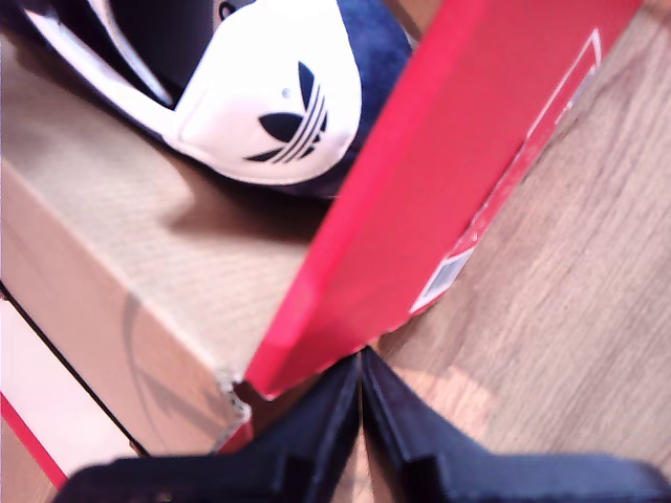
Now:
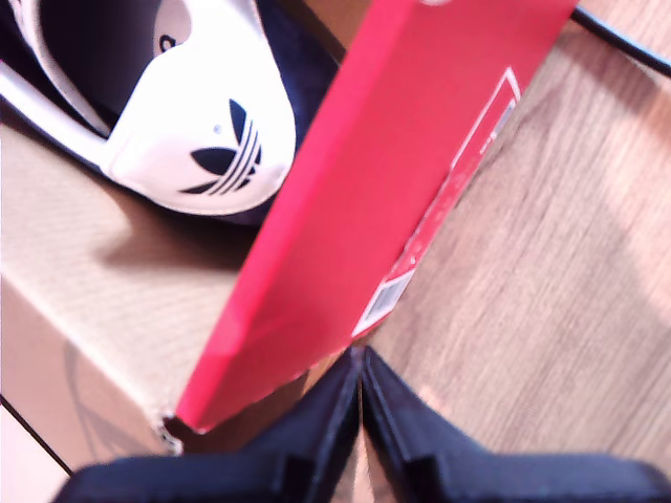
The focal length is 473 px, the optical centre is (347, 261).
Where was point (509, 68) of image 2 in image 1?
[595, 30]
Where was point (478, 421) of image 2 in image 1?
[536, 406]
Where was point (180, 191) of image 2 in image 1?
[245, 158]
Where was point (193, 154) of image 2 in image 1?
[260, 119]
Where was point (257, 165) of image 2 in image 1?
[322, 132]
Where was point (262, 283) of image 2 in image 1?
[338, 252]
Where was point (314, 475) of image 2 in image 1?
on the gripper
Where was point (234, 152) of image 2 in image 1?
[300, 118]
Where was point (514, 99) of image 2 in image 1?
[594, 65]
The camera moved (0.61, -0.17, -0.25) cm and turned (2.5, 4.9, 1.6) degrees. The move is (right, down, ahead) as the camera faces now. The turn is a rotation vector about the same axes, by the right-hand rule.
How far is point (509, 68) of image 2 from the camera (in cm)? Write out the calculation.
Same point in image 1: (595, 30)
Lens distortion: small
With the camera's turn undone = (595, 30) rotated by (-2.5, -4.9, -1.6) degrees = (535, 57)
Disparity in x = 535 − 509 = 26 px
Pixels from centre = 535 − 347 = 188 px
Depth = (focal length × move right − pixels from centre × move ahead) / disparity = (473 × 0.61 − 188 × (-0.25)) / 26 = (288.53 − (-47)) / 26 = 335.53 / 26 = 12.9 cm
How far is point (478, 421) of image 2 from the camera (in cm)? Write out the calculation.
Same point in image 1: (536, 406)
Lens distortion: small
With the camera's turn undone = (536, 406) rotated by (-2.5, -4.9, -1.6) degrees = (497, 419)
Disparity in x = 497 − 478 = 19 px
Pixels from centre = 497 − 347 = 150 px
Depth = (focal length × move right − pixels from centre × move ahead) / disparity = (473 × 0.61 − 150 × (-0.25)) / 19 = (288.53 − (-37.5)) / 19 = 326.03 / 19 = 17.2 cm
